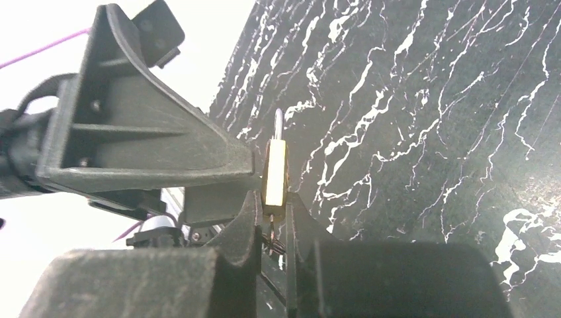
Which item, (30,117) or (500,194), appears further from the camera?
(500,194)

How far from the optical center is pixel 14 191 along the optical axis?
18.6 cm

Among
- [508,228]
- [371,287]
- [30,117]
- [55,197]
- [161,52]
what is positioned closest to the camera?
[371,287]

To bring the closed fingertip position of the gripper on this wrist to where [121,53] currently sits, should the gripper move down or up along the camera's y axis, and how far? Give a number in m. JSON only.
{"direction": "up", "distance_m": 0.075}

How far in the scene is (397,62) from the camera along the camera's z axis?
1.180 ft

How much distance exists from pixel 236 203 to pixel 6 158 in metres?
0.143

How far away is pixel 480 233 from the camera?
10.44 inches

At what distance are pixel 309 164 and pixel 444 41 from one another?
223mm

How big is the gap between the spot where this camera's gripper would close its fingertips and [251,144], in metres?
0.370

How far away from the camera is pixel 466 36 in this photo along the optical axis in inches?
12.31

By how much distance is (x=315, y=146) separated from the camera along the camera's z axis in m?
0.417

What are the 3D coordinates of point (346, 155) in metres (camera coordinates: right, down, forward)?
(0.086, -0.009, 0.380)

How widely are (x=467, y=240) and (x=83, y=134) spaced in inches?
12.40

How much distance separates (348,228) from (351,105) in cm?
16.4

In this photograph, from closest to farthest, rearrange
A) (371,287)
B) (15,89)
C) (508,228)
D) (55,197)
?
(371,287) < (508,228) < (15,89) < (55,197)

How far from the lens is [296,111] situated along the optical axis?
459 millimetres

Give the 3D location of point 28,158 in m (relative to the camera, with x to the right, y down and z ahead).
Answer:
(-0.153, -0.002, 0.171)

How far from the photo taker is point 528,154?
0.255 meters

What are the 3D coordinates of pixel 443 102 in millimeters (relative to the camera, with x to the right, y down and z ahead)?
(179, -65, 313)

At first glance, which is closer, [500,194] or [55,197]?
[500,194]

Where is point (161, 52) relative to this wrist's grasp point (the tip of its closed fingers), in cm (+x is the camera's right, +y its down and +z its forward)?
(-8.7, -10.4, 7.6)

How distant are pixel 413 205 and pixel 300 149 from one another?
18.2 centimetres

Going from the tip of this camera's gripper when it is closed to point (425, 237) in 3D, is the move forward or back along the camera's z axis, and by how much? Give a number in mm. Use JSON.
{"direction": "forward", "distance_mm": 146}

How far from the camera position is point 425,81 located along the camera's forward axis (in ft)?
1.088

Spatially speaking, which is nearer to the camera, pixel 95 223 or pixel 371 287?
pixel 371 287

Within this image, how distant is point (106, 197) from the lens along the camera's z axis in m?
0.148

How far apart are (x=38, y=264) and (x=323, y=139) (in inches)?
26.44
